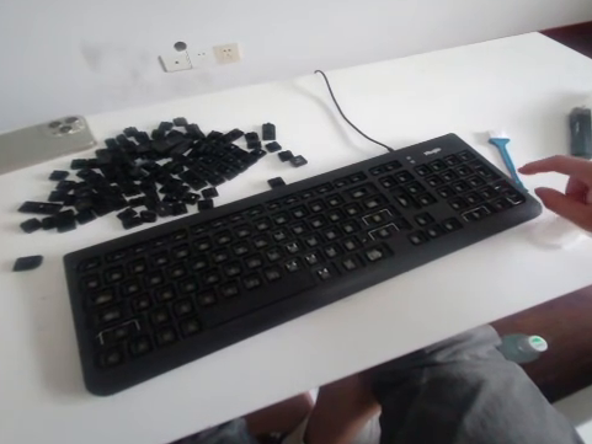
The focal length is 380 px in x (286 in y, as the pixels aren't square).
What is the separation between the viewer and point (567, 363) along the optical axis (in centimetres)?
99.1

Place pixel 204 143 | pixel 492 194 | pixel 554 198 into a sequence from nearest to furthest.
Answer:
pixel 554 198 < pixel 492 194 < pixel 204 143

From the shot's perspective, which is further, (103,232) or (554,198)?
(103,232)

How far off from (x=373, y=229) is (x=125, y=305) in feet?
0.74

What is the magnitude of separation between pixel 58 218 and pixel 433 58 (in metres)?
0.59

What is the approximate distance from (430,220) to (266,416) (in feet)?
2.13

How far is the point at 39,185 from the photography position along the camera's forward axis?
41.7 centimetres

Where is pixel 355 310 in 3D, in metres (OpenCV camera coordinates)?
(0.048, 0.088, 0.329)

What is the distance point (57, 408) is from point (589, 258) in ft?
1.47

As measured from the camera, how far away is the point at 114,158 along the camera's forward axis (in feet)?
1.41

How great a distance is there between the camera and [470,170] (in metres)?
0.39

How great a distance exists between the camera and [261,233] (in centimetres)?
36.4

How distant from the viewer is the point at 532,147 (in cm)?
41.7

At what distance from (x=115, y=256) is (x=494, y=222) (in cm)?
35.1

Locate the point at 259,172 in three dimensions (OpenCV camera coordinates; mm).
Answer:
(-40, -74, 416)

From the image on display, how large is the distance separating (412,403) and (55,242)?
43.9cm

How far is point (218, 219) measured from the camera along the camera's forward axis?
1.220 ft

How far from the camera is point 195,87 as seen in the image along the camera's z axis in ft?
4.00

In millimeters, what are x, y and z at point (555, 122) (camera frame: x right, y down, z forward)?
(325, -165, 442)

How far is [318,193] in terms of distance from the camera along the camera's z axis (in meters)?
0.38

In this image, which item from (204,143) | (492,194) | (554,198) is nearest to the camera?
(554,198)

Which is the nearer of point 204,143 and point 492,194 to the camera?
point 492,194
